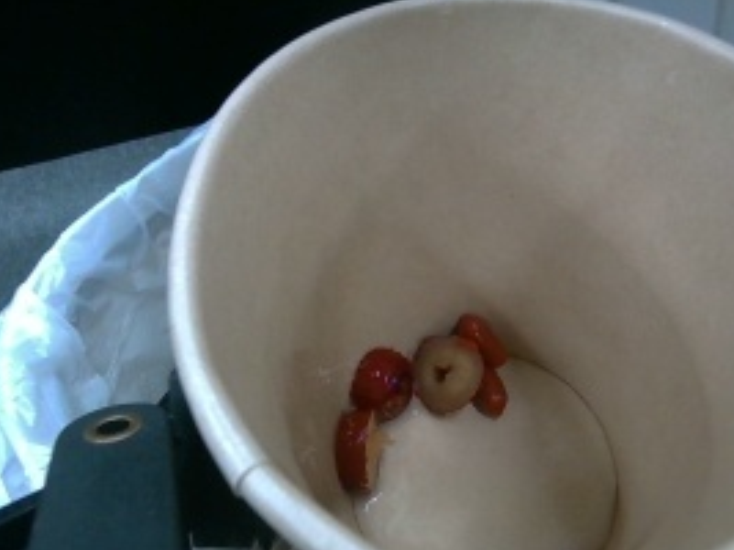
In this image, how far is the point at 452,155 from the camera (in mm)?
128

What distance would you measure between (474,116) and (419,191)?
22mm

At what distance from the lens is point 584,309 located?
0.486ft

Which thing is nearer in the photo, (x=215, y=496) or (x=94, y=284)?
(x=215, y=496)

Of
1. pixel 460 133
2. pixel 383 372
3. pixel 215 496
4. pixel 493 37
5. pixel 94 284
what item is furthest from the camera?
pixel 94 284

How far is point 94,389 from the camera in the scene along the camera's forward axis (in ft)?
0.572

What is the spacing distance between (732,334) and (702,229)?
1.9cm

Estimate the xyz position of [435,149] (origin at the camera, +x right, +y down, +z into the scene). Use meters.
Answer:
(0.015, -0.027, 0.126)

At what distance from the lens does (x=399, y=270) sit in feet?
0.492

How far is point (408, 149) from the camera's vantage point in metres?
0.122

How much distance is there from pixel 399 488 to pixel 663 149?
3.90 inches

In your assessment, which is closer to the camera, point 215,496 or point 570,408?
point 215,496

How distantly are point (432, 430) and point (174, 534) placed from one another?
110mm

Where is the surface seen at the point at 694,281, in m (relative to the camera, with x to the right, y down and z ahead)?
(0.059, 0.001, 0.101)

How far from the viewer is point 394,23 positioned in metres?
0.095

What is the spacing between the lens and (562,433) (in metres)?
0.158

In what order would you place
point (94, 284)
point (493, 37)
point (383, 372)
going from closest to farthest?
point (493, 37), point (383, 372), point (94, 284)

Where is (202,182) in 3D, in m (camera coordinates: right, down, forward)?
(-0.020, -0.011, 0.076)

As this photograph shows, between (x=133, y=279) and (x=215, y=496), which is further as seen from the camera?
(x=133, y=279)

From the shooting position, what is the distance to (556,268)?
14.7 cm

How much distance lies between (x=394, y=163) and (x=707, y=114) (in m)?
0.059

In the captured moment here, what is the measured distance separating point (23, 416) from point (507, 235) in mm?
119

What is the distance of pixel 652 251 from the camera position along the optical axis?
11.4 centimetres
